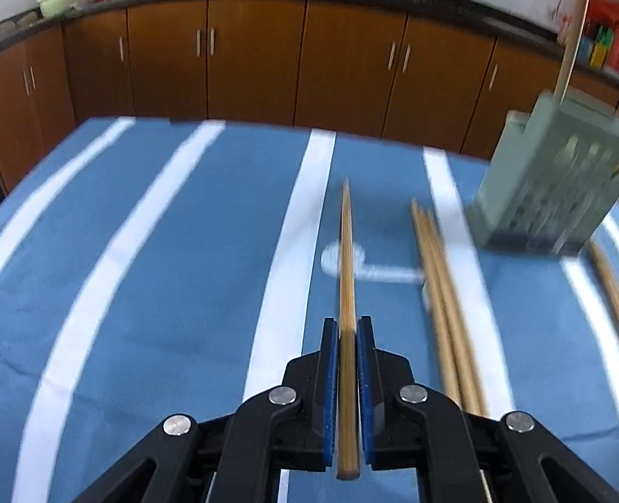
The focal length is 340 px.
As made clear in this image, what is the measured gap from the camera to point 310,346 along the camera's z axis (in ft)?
0.64

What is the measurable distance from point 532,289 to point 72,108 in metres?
1.90

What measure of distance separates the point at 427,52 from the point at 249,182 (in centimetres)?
118.0

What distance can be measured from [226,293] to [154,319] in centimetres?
5.1

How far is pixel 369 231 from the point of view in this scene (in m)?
0.27

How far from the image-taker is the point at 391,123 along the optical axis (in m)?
1.35

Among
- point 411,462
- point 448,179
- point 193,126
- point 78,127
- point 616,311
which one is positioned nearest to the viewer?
point 411,462

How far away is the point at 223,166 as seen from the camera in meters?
0.32

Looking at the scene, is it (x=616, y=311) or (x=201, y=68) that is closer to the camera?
(x=616, y=311)

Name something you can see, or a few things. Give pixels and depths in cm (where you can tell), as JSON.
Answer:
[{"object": "green perforated utensil holder", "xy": [554, 193], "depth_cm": 21.7}, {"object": "blue striped tablecloth", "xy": [127, 298], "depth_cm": 20.4}, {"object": "long bamboo chopstick", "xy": [346, 259]}]

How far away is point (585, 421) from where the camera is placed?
6.01 inches

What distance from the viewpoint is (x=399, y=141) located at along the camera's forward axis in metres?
1.41

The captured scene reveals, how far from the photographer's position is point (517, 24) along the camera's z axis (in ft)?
4.38

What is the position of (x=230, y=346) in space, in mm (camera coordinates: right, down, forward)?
(-47, 55, 190)

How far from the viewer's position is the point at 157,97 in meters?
1.29

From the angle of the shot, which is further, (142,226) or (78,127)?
(78,127)

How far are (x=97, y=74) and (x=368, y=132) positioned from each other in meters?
1.29

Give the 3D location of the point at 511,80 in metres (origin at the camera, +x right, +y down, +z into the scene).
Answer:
(0.833, -0.726, 1.125)
